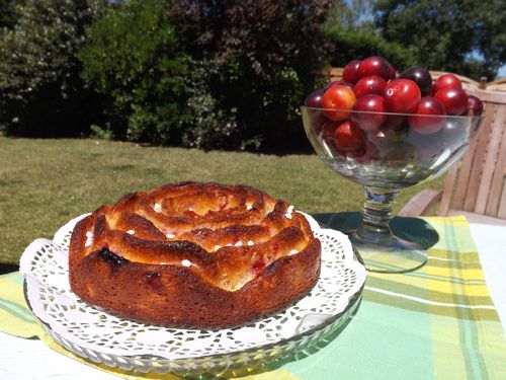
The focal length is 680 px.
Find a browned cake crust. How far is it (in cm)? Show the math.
Pixel: (194, 255)
Endpoints: (69, 257), (318, 253)
Apparent span = √((318 - 69)² + (257 - 253)²) = 249 px
Physical span ≈ 22.8 cm
Depth = focal length · physical span / apparent span = 680 · 22.8 / 249 = 62.3 cm
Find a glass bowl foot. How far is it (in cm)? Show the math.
Pixel: (390, 255)
Endpoints: (354, 247), (426, 261)
Apparent span = √((426 - 354)² + (261 - 247)²) = 73 px
Physical span ≈ 8.5 cm
Depth = focal length · physical span / apparent span = 680 · 8.5 / 73 = 79.2 cm
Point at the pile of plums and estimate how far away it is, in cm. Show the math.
Pixel: (386, 104)
Endpoints: (307, 106), (475, 96)
Apparent span = √((475 - 307)² + (106 - 96)²) = 168 px
Physical span ≈ 18.5 cm
Depth = focal length · physical span / apparent span = 680 · 18.5 / 168 = 74.9 cm
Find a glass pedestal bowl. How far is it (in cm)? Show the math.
Pixel: (387, 169)
Endpoints: (385, 271), (389, 115)
Apparent span = √((389 - 385)² + (271 - 115)²) = 156 px
Physical span ≈ 17.3 cm
Depth = focal length · physical span / apparent span = 680 · 17.3 / 156 = 75.4 cm
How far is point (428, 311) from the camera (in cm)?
66.5
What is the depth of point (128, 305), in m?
0.59
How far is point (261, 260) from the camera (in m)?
0.63
